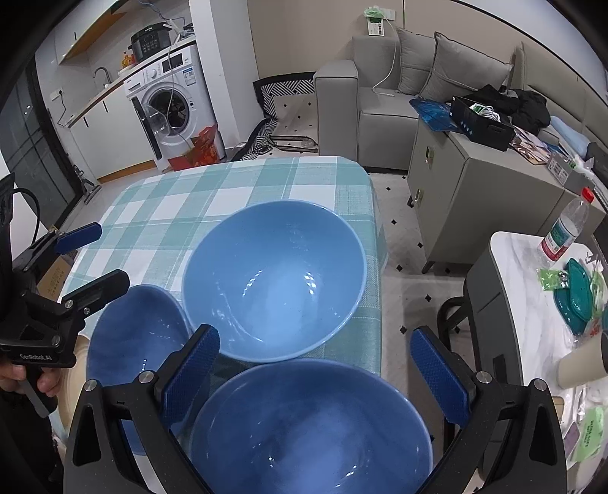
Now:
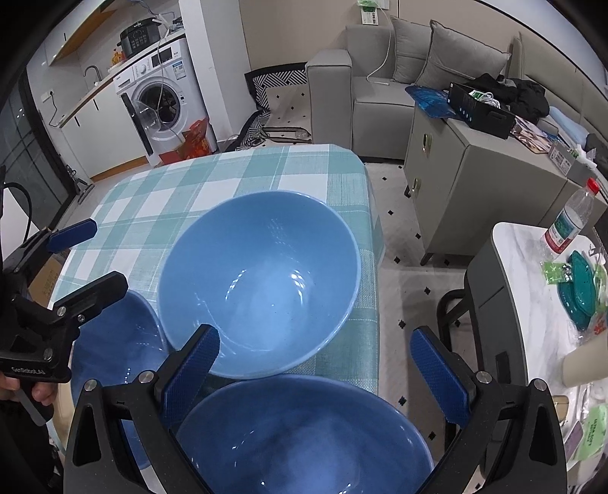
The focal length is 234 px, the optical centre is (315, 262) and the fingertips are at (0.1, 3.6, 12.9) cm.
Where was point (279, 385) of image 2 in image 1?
[291, 368]
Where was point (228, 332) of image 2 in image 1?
[244, 325]
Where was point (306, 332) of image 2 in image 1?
[316, 327]
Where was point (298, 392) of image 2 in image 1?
[309, 374]
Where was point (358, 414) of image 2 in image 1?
[365, 396]
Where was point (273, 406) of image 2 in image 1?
[286, 388]
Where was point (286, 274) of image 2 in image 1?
[299, 275]
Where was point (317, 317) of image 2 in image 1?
[326, 313]
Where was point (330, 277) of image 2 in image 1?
[338, 279]
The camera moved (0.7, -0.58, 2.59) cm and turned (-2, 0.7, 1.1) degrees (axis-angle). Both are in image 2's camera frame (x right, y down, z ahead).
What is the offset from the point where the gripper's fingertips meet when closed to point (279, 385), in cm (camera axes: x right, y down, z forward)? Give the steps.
In image 1: (291, 368)
Lens distortion: too large to triangulate
Estimated depth ≈ 12.8 cm
Right of the camera ≈ -2.2 cm
Down from the camera ≈ 7.5 cm
From the fingertips = (right, down, depth) - fingertips = (-2.2, 7.5, 12.8) - (0.1, 3.6, 12.9) = (-2.3, 3.9, -0.1) cm
Between the fingers? no
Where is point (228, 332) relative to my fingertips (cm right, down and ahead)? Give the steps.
In image 1: (244, 325)
Lens distortion: too large to triangulate
Estimated depth ≈ 20.5 cm
Right of the camera ≈ -8.2 cm
Down from the camera ≈ 6.6 cm
From the fingertips = (right, down, depth) - fingertips = (-8.2, 6.6, 20.5) - (0.1, 3.6, 12.9) = (-8.3, 3.0, 7.6) cm
Between the fingers? no
